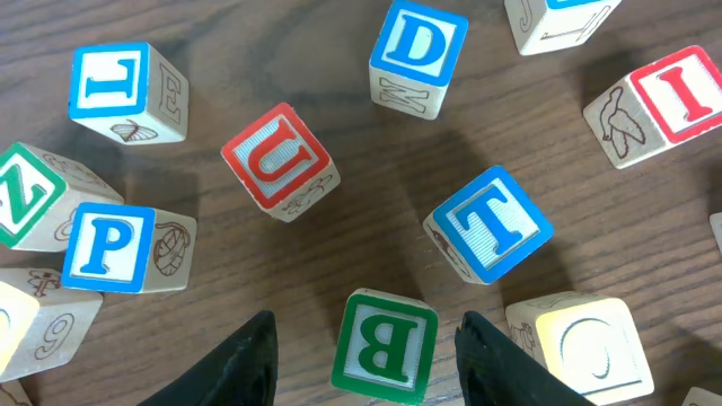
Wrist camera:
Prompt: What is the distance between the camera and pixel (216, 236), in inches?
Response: 6.0

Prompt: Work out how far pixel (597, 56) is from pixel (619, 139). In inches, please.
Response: 1.7

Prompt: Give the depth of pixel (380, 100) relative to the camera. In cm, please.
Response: 15.5

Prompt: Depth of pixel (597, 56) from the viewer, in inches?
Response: 6.2

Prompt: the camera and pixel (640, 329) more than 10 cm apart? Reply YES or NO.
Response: YES

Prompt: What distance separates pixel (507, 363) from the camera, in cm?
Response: 6.6

